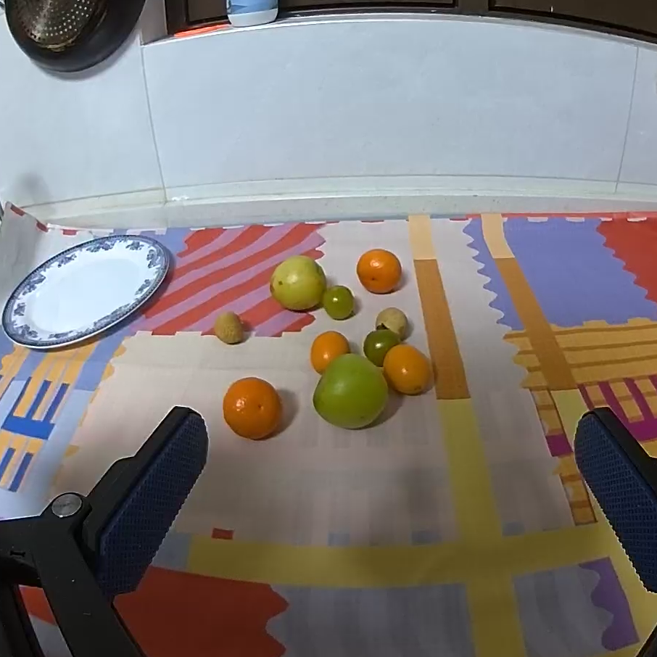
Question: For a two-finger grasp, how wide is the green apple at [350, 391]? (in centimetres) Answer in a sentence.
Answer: The width of the green apple at [350, 391] is 4.5 centimetres.

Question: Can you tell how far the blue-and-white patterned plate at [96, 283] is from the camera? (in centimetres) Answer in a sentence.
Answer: The blue-and-white patterned plate at [96, 283] lies at roughly 43.3 centimetres from the camera.

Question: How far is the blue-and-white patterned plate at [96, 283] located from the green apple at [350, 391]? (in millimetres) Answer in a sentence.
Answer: The vector from the blue-and-white patterned plate at [96, 283] to the green apple at [350, 391] has a length of 357 millimetres.

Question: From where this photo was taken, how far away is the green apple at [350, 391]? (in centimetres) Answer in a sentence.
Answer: The camera sees the green apple at [350, 391] at a depth of 27.3 centimetres.

